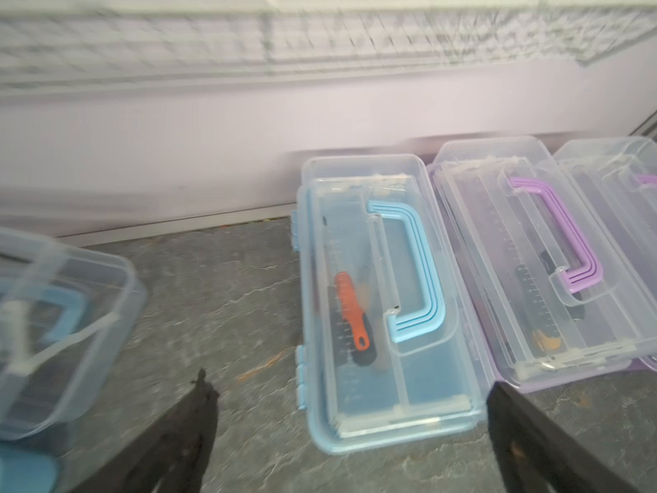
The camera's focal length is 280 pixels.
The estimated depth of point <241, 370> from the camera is 32.3 cm.
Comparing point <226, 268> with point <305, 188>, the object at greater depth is point <226, 268>.
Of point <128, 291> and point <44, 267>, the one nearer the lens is point <44, 267>.
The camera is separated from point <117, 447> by 29.0 cm.
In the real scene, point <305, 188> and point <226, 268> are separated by 15.9 cm, point to point.
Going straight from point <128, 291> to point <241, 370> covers 15.1 cm.
